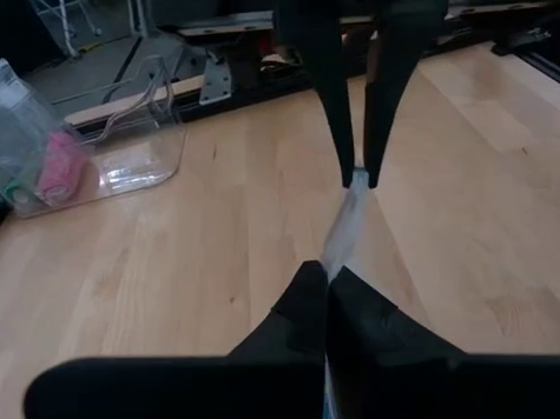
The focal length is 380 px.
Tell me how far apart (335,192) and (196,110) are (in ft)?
0.97

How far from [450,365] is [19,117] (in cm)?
58.4

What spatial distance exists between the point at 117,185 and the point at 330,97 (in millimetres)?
400

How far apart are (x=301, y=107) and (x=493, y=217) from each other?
306mm

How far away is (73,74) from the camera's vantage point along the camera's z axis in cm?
363.0

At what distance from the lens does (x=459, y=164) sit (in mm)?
371

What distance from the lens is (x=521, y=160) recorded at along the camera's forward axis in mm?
354

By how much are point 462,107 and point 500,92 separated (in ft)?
0.17

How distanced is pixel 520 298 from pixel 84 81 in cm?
383.6

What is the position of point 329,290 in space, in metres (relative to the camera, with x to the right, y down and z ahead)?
(0.011, 0.018, 0.084)

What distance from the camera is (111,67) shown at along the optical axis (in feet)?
11.49

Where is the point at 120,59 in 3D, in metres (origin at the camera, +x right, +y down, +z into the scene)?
(-1.498, -1.415, 3.615)

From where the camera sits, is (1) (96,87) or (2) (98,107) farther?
(1) (96,87)

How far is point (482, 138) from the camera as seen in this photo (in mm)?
391

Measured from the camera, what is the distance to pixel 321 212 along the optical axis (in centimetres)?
37.1

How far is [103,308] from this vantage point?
350 mm

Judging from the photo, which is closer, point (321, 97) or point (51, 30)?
point (321, 97)

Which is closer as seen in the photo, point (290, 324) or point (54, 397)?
point (54, 397)

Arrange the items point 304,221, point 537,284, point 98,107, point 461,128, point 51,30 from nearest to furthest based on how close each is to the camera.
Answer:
point 537,284 < point 304,221 < point 461,128 < point 98,107 < point 51,30

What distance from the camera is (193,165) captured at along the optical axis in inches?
19.45

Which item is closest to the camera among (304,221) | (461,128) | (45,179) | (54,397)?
(54,397)

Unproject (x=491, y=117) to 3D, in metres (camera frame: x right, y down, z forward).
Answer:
(0.233, -0.102, 0.414)

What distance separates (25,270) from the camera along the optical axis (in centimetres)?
42.2
